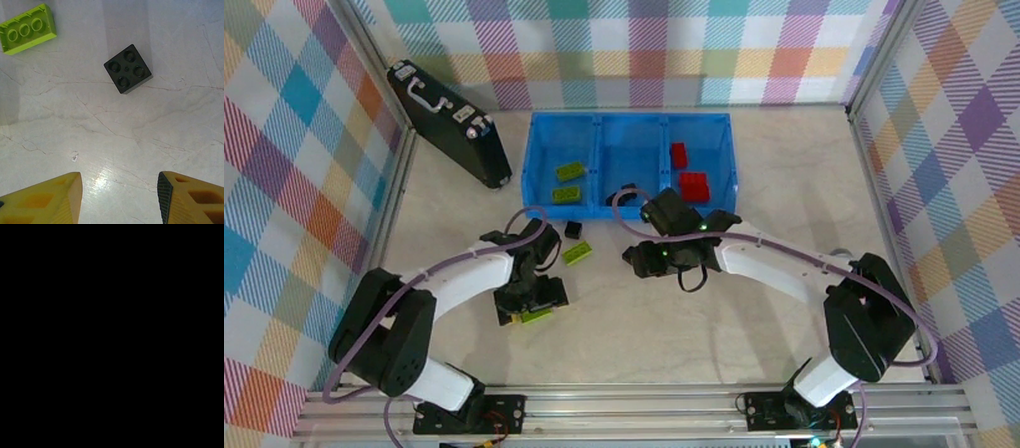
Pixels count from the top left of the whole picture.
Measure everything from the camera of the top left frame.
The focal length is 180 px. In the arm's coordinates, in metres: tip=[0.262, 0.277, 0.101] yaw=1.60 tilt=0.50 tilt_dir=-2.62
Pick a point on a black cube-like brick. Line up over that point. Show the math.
Black cube-like brick: at (128, 68)
Spot straight below the gripper: (142, 146)
Gap right in the image ≈ -0.008 m
Gap up in the image ≈ 0.071 m
Image right, in the arm's axes = (cos(yaw), sin(yaw)) = (cos(1.60), sin(1.60)) = (-0.029, 1.000)
Image up, in the arm's axes = (-sin(yaw), cos(yaw)) = (-1.000, -0.029)
Move = gap right * image right + gap up * image up = -0.008 * (-0.029, 1.000) + 0.071 * (-1.000, -0.029) = (-0.071, -0.010) m
Target = tip + move = (0.262, 0.277) + (-0.071, -0.010) = (0.191, 0.267) m
Length of the move = sqrt((-0.071)^2 + (-0.010)^2) = 0.072 m
Lined up before the move (within 0.02 m)? 0.072 >= 0.02, so no
